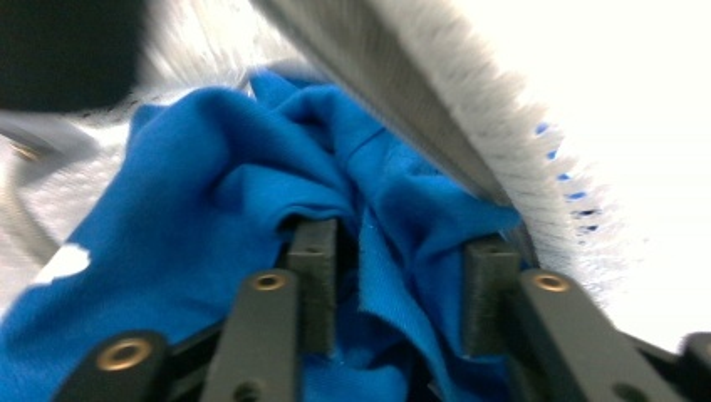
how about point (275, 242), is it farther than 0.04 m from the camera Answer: yep
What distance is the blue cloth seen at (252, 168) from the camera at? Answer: around 0.096 m
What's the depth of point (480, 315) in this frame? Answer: around 0.071 m
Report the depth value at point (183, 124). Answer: around 0.089 m
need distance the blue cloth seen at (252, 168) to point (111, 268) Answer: around 0.039 m
